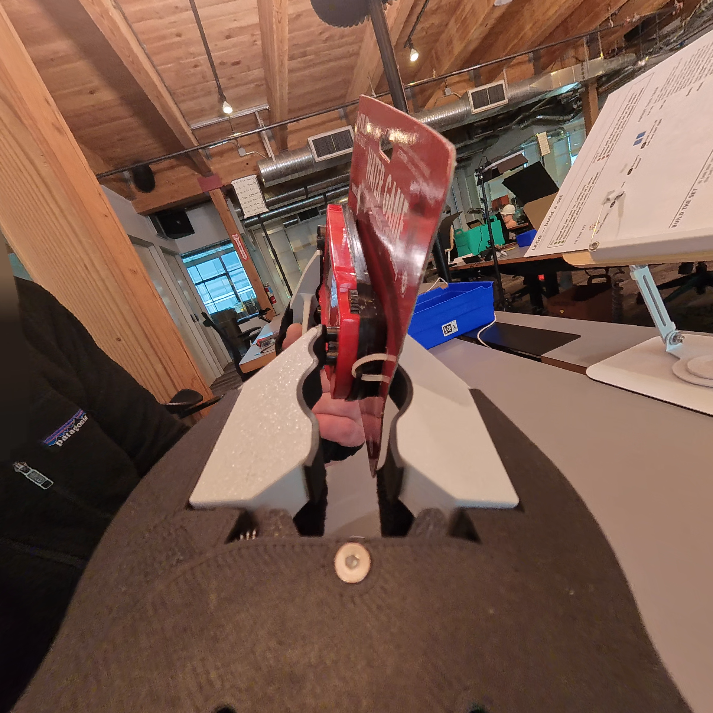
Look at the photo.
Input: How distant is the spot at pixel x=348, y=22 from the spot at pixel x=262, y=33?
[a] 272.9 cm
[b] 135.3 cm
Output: a
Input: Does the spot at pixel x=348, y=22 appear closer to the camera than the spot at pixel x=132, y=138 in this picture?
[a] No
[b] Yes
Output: b
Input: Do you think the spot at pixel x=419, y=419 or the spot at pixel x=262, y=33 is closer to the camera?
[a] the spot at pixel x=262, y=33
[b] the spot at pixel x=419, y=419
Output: b
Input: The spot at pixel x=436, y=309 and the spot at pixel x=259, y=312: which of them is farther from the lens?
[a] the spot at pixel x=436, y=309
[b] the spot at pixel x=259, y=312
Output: b
